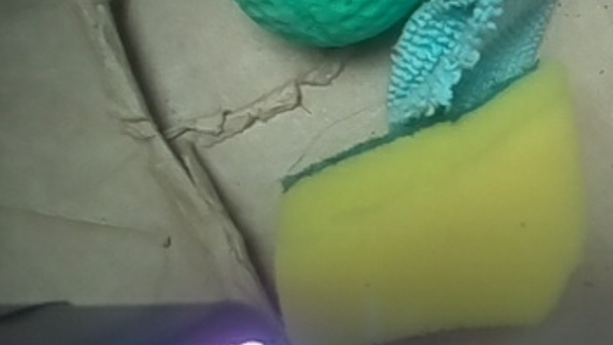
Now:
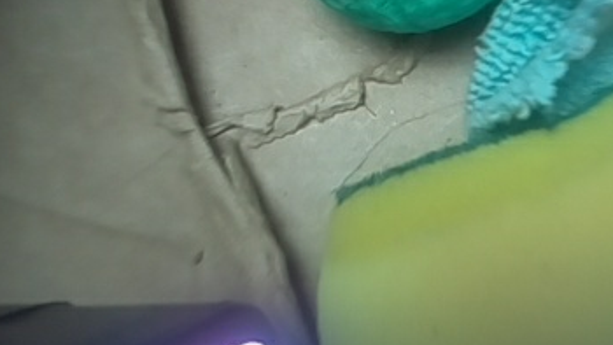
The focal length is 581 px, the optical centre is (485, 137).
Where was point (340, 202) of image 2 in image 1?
[286, 189]
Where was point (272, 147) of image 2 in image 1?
[223, 146]
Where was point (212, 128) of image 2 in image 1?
[170, 132]
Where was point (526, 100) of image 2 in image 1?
[430, 102]
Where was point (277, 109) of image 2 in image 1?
[225, 113]
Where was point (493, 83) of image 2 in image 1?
[407, 84]
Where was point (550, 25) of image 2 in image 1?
[451, 36]
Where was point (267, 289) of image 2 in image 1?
[229, 264]
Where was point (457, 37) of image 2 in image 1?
[376, 46]
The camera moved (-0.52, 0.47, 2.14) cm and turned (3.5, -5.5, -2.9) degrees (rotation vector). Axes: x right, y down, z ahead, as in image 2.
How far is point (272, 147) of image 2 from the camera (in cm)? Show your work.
In image 1: (223, 146)
Lens distortion: small
Without the rotation = (223, 146) rotated by (-3.5, 5.5, 2.9) degrees = (286, 169)
Shift in y = 169 − 147 = 22 px
Pixels from centre = 169 − 137 = 32 px
Depth = (focal length × move down − pixels from centre × move ahead) ÷ shift = (581 × 0.47 − 32 × 2.14) ÷ 22 = (273.07 − 68.48) ÷ 22 = 204.59 ÷ 22 = 9.3 cm
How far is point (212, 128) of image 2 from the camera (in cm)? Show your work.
In image 1: (170, 132)
Lens distortion: too large to triangulate
Depth ≈ 10.1 cm
